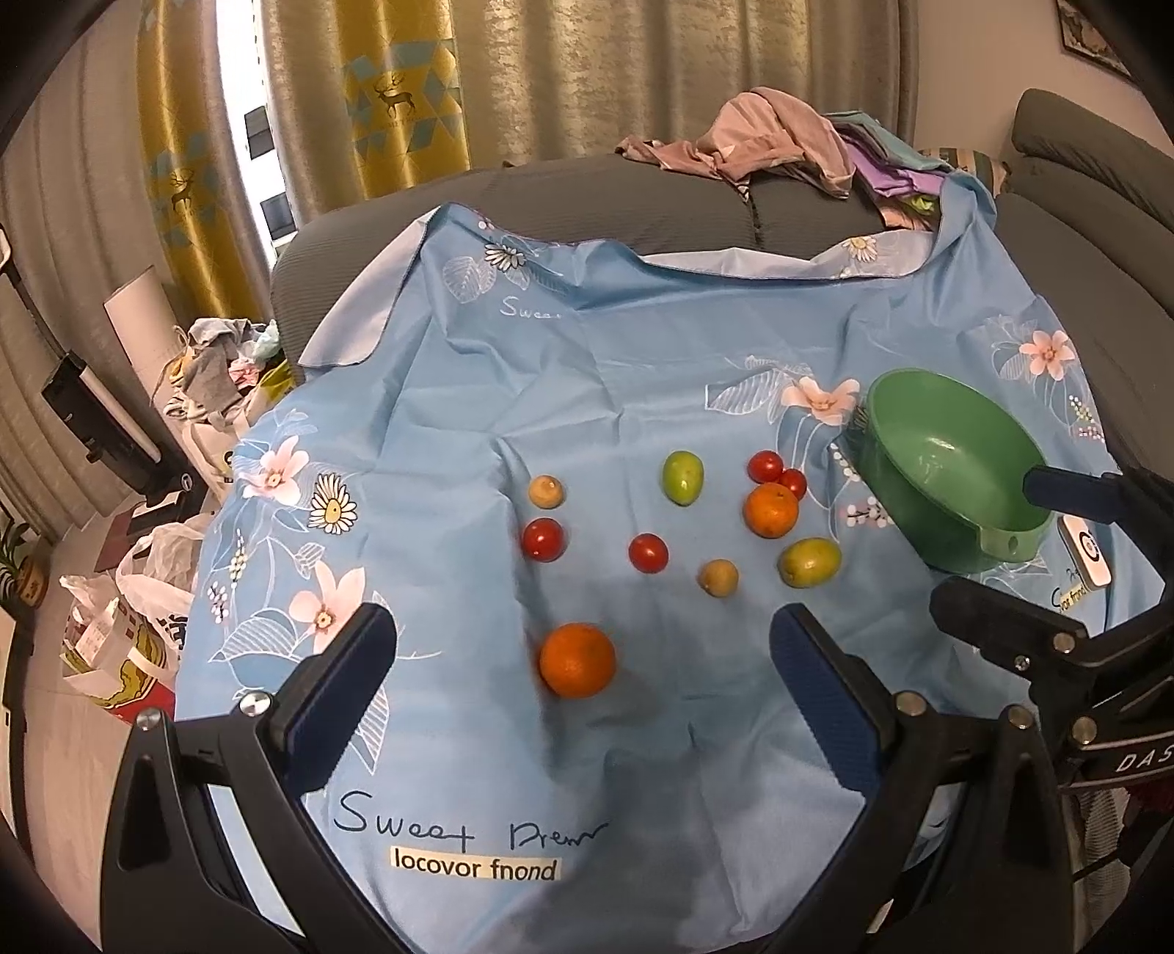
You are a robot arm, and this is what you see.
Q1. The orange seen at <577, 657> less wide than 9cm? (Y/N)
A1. Y

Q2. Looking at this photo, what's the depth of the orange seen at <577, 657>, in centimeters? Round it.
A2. About 24cm.

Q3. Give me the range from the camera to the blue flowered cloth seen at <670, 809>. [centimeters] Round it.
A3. Its depth is about 19cm.

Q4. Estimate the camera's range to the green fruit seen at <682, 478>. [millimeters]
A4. Somewhere near 345mm.

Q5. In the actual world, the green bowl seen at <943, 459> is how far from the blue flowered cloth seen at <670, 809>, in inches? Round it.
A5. Somewhere around 16in.

